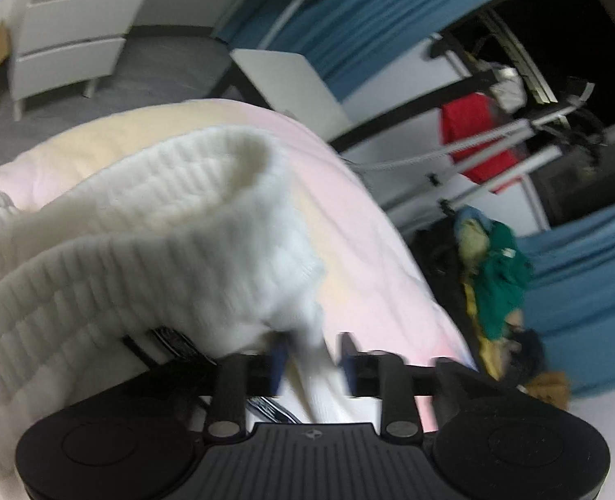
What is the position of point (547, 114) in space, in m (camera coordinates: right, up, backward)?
(0.687, 0.406, -0.609)

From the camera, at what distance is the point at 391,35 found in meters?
1.061

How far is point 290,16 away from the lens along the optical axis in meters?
1.124

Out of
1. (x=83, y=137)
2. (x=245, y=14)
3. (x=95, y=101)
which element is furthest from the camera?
(x=245, y=14)

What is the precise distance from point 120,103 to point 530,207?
1.815 m

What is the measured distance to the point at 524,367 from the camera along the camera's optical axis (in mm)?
1047

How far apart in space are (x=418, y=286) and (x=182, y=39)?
1592 mm

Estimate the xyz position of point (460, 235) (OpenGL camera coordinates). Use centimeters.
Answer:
(63.0, 6.4, -114.6)

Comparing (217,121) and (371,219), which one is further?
(371,219)

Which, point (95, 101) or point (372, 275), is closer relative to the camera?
point (372, 275)

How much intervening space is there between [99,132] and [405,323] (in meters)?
0.320

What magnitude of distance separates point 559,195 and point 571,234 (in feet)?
0.823

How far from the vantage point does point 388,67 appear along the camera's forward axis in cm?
123.0

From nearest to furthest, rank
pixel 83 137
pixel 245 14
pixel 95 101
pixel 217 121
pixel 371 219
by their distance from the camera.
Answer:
pixel 83 137
pixel 217 121
pixel 371 219
pixel 95 101
pixel 245 14

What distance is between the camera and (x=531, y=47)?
1072mm

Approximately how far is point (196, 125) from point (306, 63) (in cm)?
95.0

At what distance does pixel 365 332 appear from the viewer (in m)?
0.243

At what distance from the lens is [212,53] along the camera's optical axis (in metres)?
1.281

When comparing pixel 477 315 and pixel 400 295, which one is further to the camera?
pixel 477 315

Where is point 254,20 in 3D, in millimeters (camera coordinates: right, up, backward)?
(-279, 1191, -1231)

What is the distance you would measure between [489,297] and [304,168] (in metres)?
1.007

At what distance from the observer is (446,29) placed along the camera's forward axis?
1.028 m

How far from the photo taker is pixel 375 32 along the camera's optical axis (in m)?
1.077
